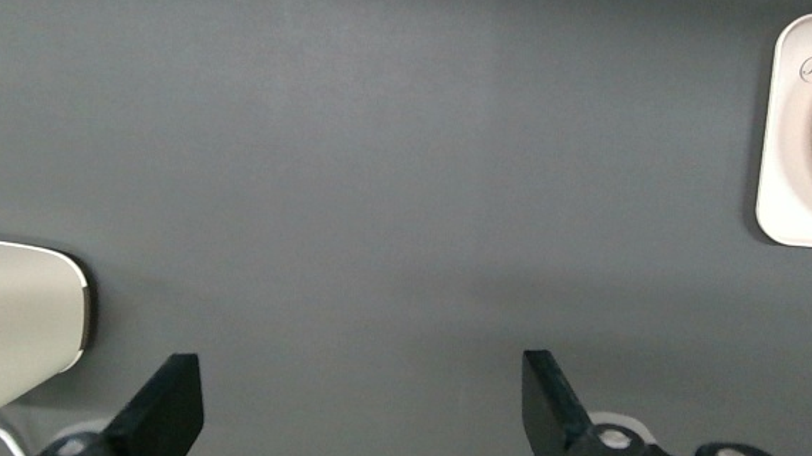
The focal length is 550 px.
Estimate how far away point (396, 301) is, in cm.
56.7
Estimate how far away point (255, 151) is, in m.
0.566
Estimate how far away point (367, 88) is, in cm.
55.3
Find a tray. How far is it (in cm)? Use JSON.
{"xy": [794, 188], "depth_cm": 52.5}
